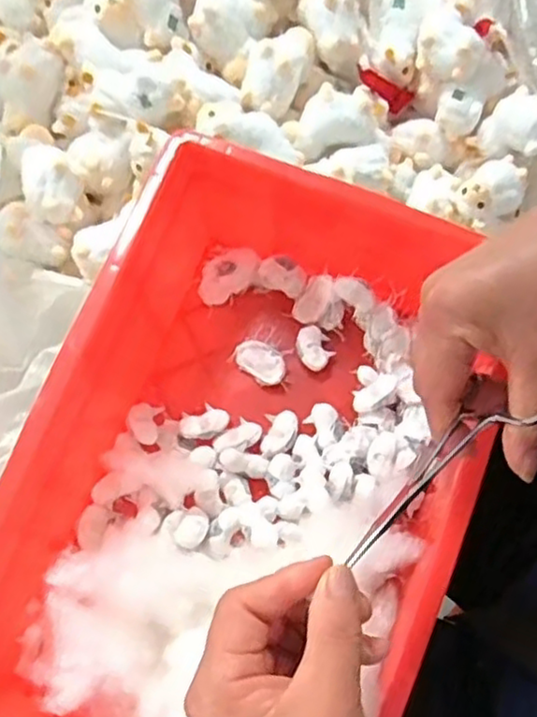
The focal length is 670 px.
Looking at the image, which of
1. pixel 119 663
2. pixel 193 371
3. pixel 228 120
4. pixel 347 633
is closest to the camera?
pixel 347 633

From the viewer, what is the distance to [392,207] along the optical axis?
1.394 feet

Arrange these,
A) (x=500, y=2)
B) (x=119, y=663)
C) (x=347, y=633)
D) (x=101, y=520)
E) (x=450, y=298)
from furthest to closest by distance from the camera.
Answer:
(x=500, y=2)
(x=101, y=520)
(x=119, y=663)
(x=450, y=298)
(x=347, y=633)

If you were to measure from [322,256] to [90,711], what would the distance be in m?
0.328

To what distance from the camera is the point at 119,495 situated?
1.474 feet

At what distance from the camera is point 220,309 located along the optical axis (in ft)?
1.651

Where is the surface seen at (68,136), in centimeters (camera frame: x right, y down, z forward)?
(-25.1, -27.2, 97.3)

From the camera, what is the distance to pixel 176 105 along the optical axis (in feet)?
2.971

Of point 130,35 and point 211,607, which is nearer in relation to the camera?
point 211,607

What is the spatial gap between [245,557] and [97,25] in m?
0.777

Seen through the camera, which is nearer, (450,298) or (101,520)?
(450,298)

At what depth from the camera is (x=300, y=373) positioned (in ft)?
1.566

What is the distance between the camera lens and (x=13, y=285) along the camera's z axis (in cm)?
79.1

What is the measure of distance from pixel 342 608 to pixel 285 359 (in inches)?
9.50

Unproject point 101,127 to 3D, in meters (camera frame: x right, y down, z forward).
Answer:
(-0.202, -0.274, 0.940)

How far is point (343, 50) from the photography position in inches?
37.31

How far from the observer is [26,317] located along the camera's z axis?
788 millimetres

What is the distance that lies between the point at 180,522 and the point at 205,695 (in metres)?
0.184

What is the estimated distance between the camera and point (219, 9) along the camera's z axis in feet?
3.141

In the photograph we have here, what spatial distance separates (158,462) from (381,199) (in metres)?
0.217

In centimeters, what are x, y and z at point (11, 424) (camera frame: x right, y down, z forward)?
(-25.9, 7.3, 71.2)

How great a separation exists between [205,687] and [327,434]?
0.751ft

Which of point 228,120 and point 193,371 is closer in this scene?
point 193,371
